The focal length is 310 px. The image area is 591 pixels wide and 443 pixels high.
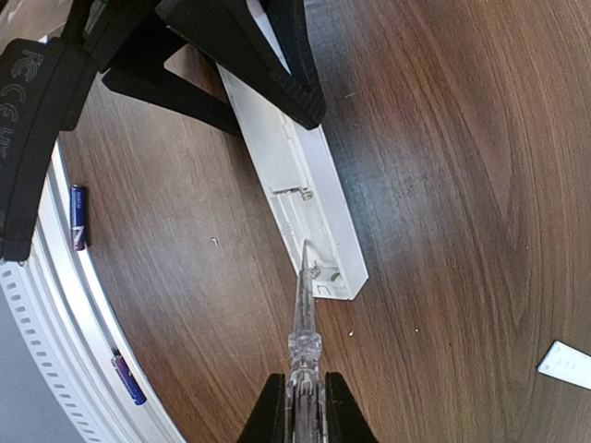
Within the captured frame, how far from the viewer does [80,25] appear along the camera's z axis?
6.5 cm

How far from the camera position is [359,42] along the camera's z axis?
15.8cm

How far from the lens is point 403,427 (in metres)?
0.20

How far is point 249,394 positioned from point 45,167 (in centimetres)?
19.6

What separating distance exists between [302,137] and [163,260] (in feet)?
0.39

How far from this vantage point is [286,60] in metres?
0.11

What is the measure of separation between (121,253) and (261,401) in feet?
0.51

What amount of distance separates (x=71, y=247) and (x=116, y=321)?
62 millimetres

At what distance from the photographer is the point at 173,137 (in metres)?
0.17

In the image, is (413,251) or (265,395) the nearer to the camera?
(265,395)

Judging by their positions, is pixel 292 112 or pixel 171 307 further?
pixel 171 307

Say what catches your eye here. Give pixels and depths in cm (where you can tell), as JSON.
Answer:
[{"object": "rail", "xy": [31, 313]}, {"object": "screwdriver", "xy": [303, 338], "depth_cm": 10.4}]

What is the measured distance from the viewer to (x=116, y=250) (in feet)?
0.59

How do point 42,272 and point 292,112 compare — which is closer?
point 292,112

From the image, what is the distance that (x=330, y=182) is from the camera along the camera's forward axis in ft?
0.45

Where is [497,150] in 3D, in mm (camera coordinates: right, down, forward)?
(122, -42, 164)

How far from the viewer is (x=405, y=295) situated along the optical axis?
0.18 m

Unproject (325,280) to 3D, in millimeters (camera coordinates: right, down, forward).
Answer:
(12, 29, 149)
